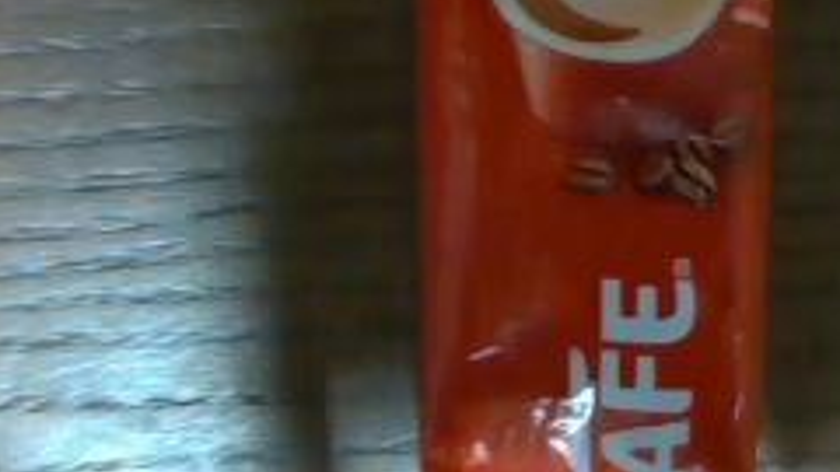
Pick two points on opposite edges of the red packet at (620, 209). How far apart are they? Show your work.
Actual size ≈ 2.6 cm
Edges: (425, 209), (768, 209)
Size in pixels = 768 - 425 = 343 px
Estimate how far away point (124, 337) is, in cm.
10.0
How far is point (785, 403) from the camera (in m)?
0.106
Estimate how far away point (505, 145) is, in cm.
8.4
